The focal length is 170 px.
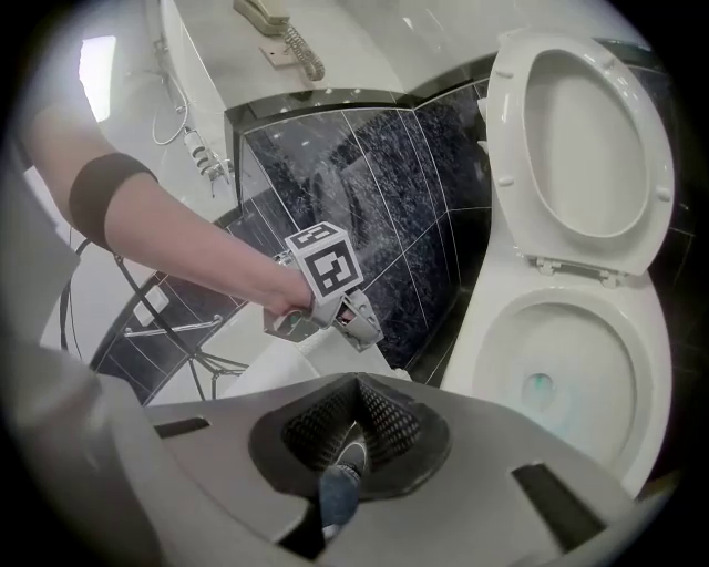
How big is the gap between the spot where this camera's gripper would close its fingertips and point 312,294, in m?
0.105

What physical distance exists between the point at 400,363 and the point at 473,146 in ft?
2.615

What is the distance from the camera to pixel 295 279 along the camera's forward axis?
0.187 meters

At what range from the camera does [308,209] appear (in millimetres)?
297

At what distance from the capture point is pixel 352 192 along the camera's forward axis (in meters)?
0.343

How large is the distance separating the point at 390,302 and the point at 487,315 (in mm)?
272

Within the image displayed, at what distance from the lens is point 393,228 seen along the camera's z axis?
436 millimetres

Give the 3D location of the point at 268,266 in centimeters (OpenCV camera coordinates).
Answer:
(-9.9, -2.2, 17.6)

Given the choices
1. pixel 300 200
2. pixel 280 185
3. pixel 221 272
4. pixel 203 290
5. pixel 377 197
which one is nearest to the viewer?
pixel 221 272

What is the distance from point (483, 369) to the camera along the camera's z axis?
0.633 ft

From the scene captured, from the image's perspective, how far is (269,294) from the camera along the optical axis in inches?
7.34

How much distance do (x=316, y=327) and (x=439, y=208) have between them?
0.608 metres

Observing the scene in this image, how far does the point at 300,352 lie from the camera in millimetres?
381

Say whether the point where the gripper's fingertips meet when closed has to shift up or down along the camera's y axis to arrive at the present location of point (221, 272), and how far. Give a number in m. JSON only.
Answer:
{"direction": "up", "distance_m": 0.067}

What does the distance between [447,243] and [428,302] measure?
0.867 ft

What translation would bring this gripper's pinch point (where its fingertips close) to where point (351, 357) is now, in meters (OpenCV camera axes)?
(-0.004, 0.143, 0.332)

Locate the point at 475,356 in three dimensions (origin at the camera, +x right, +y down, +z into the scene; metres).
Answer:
(0.177, 0.103, 0.205)

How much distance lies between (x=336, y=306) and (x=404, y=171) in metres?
0.455

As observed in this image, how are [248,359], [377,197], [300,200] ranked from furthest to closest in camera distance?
[248,359] > [377,197] > [300,200]

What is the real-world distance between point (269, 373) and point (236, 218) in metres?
0.855

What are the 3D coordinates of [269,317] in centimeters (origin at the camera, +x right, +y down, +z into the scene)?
(-11.6, 4.2, 20.9)

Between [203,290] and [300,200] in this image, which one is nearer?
[300,200]

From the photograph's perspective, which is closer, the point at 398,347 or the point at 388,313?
the point at 388,313

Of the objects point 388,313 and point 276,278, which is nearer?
point 276,278

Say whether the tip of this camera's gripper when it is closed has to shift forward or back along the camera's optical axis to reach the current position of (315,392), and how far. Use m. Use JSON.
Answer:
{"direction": "back", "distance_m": 0.029}

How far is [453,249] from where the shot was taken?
26.90 inches

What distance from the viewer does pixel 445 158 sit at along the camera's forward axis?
46.7 cm
